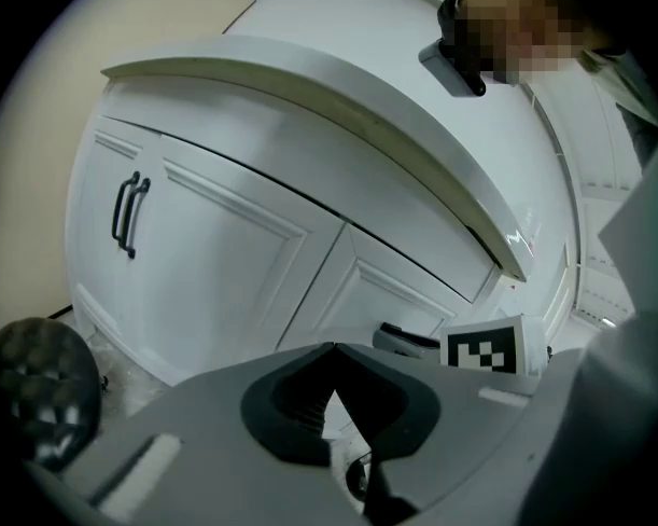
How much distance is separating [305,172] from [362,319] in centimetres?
20.1

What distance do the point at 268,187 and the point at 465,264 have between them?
0.303 metres

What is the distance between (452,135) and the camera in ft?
0.401

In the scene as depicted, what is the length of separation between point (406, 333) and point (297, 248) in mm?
191

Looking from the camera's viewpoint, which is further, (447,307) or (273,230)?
(447,307)

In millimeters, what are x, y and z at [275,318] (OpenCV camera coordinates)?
(-73, 75, 207)

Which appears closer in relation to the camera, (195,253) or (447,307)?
(195,253)

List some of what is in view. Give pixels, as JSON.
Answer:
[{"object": "black bar handle", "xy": [127, 213]}]

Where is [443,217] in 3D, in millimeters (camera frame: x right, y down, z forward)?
(155, -64, 190)

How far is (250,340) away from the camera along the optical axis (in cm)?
21.4

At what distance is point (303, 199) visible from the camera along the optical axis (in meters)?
0.173

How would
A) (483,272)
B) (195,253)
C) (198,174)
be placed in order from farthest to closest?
1. (483,272)
2. (195,253)
3. (198,174)

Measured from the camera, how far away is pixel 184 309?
19.4 centimetres

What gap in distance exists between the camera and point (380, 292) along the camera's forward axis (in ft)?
0.691

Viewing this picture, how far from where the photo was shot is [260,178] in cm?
16.2

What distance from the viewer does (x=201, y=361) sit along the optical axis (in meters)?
0.221

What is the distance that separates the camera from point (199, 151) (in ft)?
0.473

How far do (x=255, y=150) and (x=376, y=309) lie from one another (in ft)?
0.823
